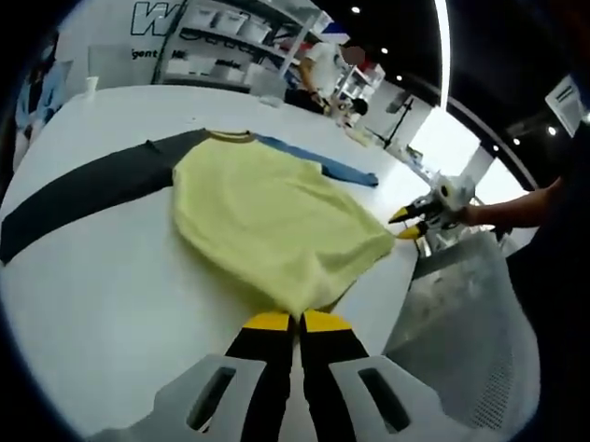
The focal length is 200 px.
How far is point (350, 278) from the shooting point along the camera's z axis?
9.32 inches

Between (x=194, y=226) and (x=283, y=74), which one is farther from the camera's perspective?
(x=283, y=74)

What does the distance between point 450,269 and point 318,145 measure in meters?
0.56

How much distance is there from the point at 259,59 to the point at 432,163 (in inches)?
179.56

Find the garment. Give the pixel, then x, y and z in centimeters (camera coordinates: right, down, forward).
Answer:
[277, 216], at (-2.2, -0.5, 25.6)

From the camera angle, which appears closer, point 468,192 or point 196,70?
point 468,192

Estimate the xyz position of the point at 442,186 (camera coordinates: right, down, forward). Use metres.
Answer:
(0.288, -0.067, 0.307)

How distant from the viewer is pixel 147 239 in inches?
6.13

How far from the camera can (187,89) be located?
0.67m

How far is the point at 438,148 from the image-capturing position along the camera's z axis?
12.912ft

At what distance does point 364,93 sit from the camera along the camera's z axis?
12.844 feet

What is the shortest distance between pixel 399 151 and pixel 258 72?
103.03 inches

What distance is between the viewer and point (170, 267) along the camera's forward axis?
5.89 inches

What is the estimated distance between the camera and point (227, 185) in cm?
25.9

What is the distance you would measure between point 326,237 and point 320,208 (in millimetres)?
71

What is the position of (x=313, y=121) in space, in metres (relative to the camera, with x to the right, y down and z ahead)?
(0.106, -0.592, 1.074)

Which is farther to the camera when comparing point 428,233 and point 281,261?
point 428,233

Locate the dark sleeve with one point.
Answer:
(86, 193)

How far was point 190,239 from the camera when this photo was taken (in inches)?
6.72
